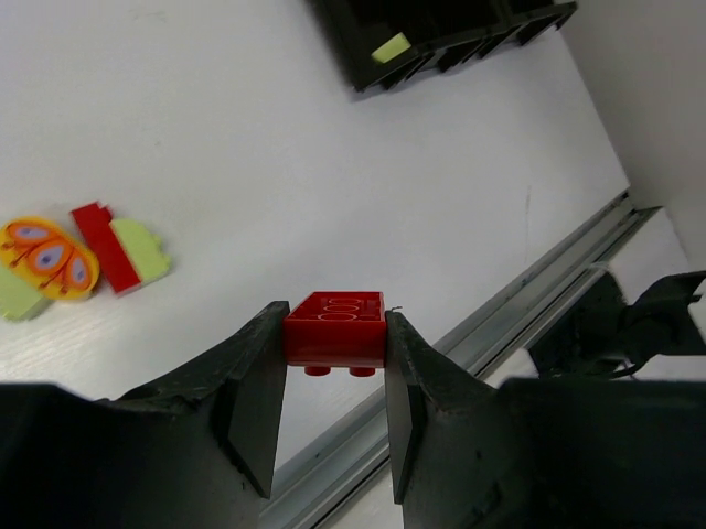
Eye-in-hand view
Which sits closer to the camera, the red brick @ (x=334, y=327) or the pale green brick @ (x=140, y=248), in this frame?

red brick

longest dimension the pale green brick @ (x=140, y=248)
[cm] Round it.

5

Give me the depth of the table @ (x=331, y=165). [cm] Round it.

42

